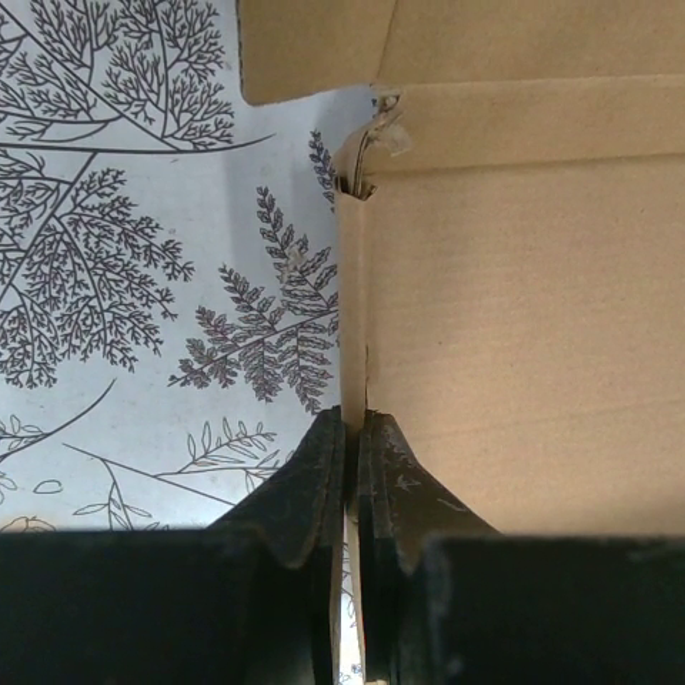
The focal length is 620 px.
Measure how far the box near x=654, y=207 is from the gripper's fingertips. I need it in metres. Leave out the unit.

0.096

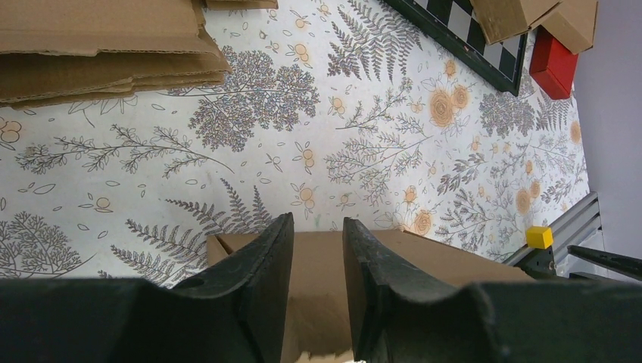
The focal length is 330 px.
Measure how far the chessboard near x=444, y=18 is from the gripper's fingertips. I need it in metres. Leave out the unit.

0.334

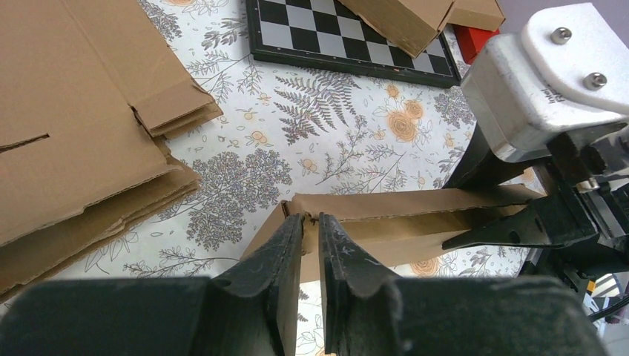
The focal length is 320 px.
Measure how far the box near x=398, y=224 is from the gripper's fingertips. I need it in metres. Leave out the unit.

0.067

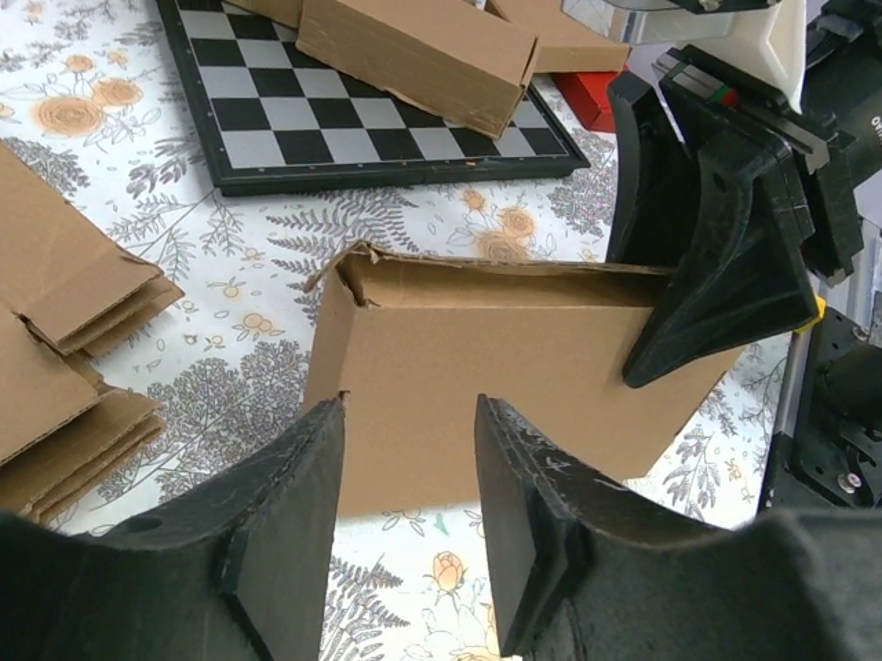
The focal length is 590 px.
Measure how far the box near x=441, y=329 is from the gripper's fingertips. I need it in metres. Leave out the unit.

0.071

